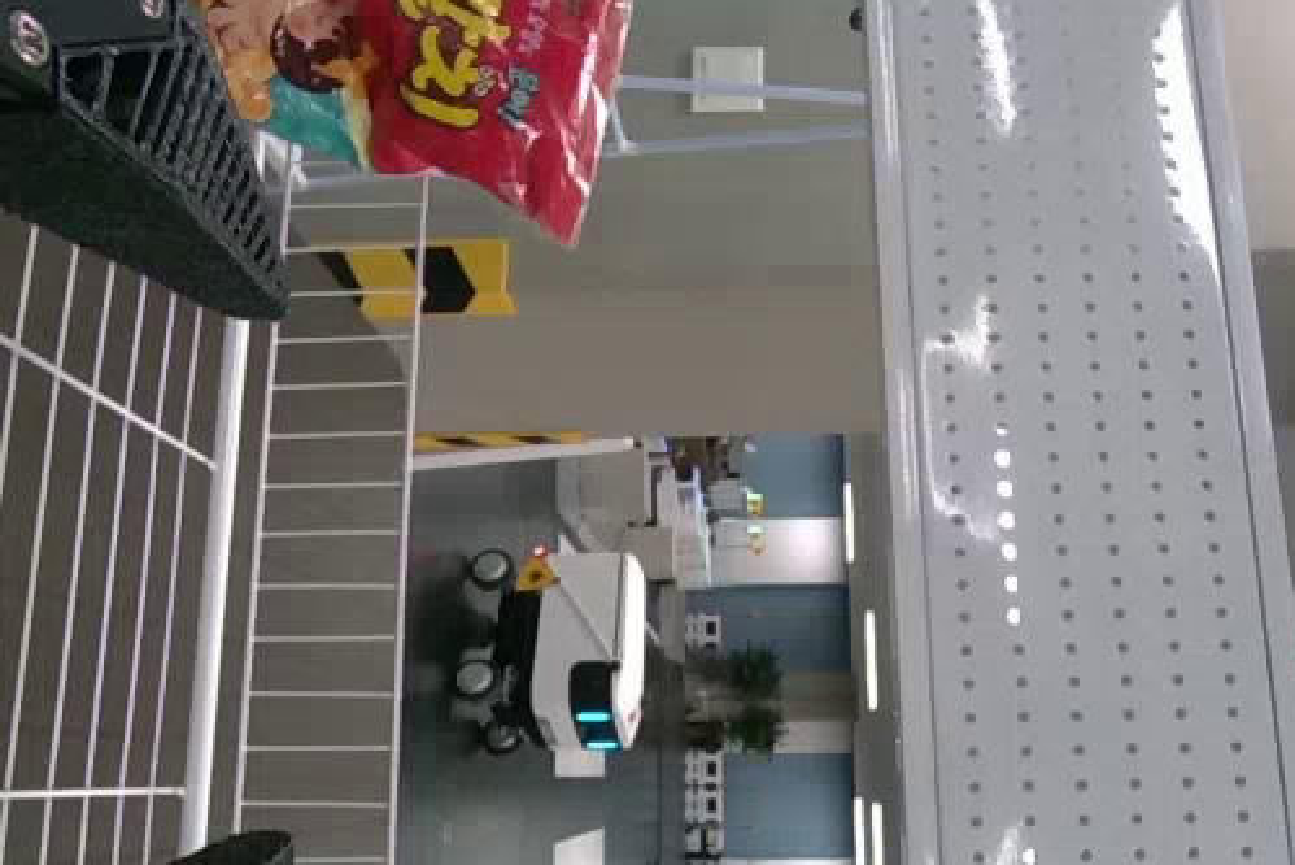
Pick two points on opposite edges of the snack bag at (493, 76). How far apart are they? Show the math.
True span ~ 11.8 cm
Edges: (370, 51), (608, 101)
Span in the image = sqrt((608 - 370)**2 + (101 - 51)**2) = 243 px
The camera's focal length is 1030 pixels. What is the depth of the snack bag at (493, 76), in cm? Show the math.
Depth = focal length * true span / span in the image = 1030 * 11.8 / 243 = 50.0 cm
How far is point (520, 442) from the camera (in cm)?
242.5
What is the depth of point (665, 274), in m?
1.64
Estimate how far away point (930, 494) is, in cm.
50.7
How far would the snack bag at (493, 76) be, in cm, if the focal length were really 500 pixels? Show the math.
Depth = focal length * true span / span in the image = 500 * 11.8 / 243 = 24.3 cm
